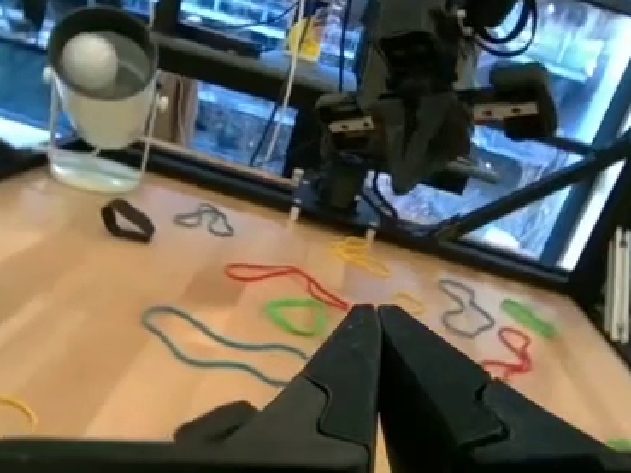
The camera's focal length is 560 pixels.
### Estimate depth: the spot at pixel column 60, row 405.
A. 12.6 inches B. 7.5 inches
A.

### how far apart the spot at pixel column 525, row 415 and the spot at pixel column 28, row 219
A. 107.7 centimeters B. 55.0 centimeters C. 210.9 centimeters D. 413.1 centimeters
B.

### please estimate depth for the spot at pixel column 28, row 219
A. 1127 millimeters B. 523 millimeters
B.

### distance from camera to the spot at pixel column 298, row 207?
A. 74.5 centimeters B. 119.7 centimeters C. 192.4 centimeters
A.

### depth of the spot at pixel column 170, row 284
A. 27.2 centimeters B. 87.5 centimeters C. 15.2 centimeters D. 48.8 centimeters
D.

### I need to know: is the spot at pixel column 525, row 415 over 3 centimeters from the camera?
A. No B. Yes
B.

